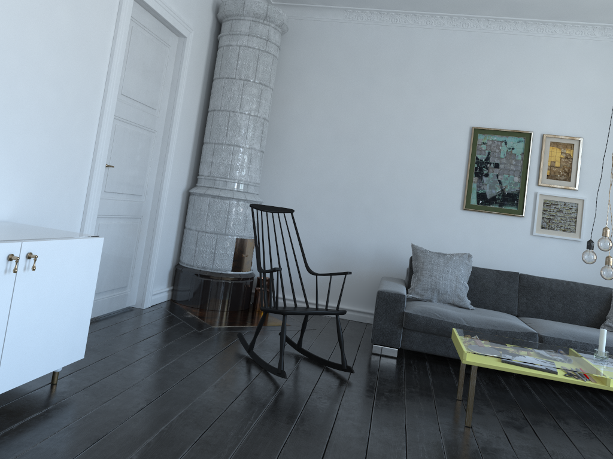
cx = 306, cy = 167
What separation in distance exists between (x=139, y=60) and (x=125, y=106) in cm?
39

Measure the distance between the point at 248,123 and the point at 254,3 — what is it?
1132mm

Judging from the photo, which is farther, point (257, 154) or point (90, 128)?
point (257, 154)

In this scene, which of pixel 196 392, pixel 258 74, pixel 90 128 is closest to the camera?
pixel 196 392

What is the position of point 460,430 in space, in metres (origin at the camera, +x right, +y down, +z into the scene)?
(0.79, 1.36, 2.72)

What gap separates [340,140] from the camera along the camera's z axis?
536 centimetres

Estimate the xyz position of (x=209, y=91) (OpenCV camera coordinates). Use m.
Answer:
(-0.98, -0.76, 5.31)

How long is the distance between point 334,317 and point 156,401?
2.83 meters

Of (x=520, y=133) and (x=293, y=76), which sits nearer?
(x=520, y=133)

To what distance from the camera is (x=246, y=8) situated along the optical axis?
4952 mm

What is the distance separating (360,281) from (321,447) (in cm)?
292

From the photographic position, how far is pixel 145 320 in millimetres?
4040

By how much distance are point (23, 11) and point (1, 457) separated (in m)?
2.06

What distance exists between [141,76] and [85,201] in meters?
1.12

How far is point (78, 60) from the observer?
322 cm

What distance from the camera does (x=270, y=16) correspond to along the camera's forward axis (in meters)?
5.01

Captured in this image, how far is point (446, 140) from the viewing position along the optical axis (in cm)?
517

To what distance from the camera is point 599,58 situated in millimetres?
4999

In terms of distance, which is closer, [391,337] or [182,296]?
[391,337]

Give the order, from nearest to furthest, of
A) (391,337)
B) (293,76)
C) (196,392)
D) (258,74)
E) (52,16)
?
(196,392), (52,16), (391,337), (258,74), (293,76)

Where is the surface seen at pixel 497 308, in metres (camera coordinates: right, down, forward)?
(1.63, 1.22, 4.51)

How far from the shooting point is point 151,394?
2616 mm

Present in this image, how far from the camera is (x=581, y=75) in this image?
197 inches
